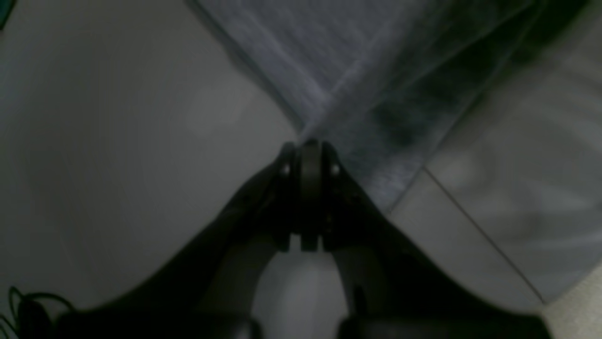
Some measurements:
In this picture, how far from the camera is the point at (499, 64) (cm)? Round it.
Close to 13 cm.
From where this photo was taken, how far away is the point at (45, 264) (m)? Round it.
0.27 m.
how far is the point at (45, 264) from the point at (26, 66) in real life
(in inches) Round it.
Just about 8 in.
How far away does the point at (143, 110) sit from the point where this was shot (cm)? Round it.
That's 21 cm.
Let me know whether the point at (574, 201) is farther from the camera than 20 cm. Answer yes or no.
No
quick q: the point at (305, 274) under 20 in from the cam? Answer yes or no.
Yes
